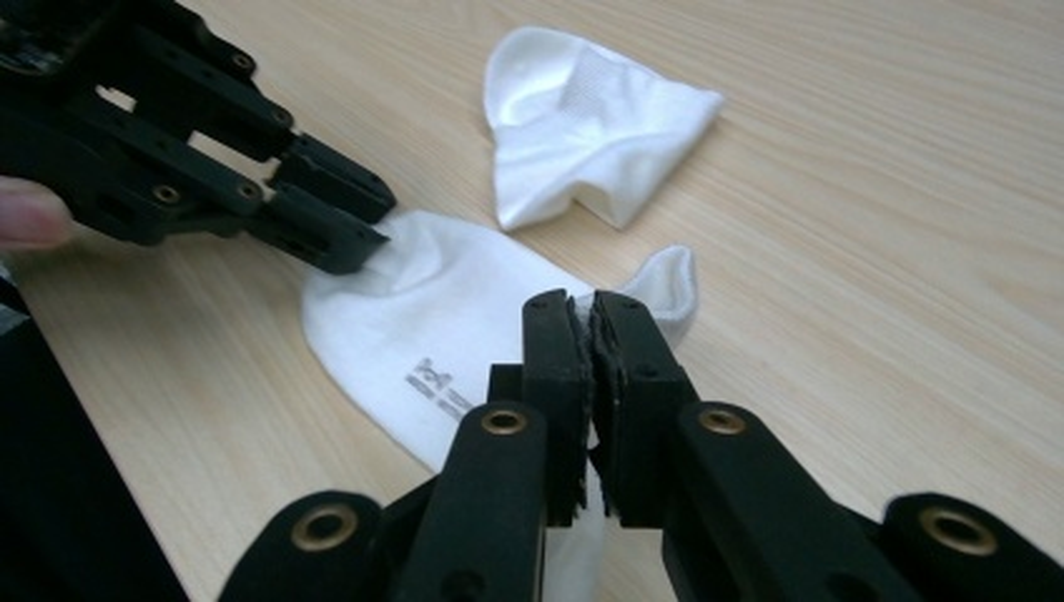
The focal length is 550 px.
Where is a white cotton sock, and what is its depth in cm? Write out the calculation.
Position in the image: (595, 124)
Edges: (493, 129), (703, 129)
Apparent size = 703 - 493 = 210 px
True size: about 8.7 cm
Depth = focal length * true size / apparent size = 550 * 8.7 / 210 = 22.8 cm
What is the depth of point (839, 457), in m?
0.16
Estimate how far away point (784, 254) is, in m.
0.20
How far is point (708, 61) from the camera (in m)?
0.27
